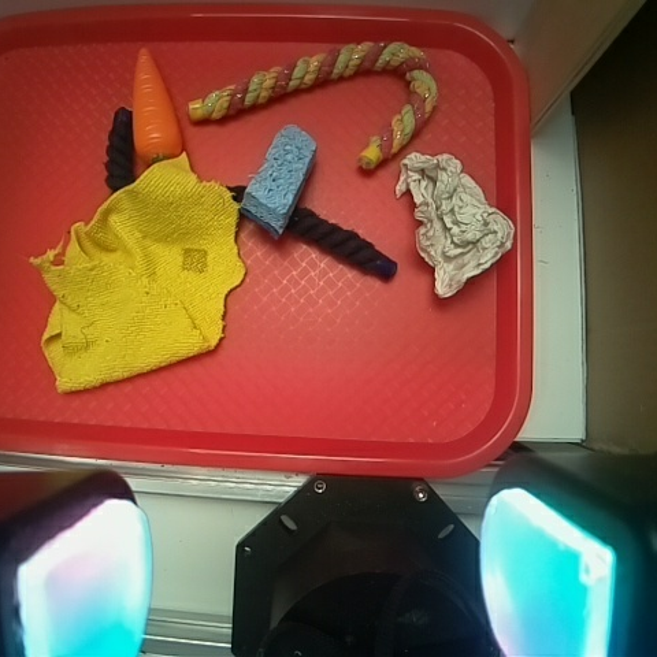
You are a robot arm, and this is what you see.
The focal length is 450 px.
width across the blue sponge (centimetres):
2.7
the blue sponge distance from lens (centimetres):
26.0
